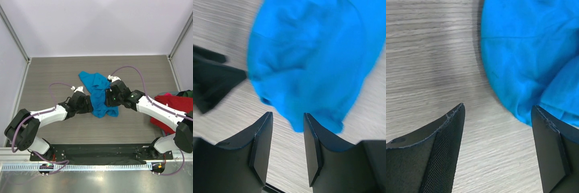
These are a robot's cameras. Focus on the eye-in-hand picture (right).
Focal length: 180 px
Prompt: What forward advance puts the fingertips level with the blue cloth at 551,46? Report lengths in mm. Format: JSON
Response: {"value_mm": 61}

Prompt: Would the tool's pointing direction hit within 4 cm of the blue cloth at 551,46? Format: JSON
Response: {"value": false}

